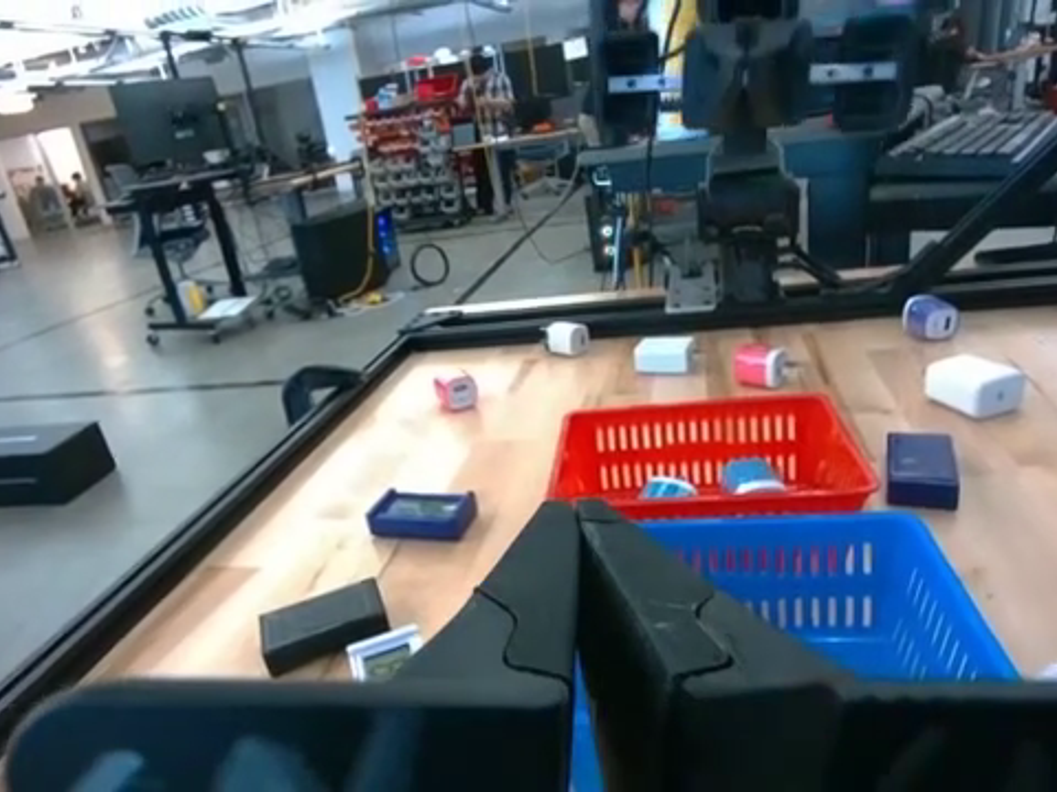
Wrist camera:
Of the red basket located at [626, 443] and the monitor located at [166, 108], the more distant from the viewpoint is the monitor.
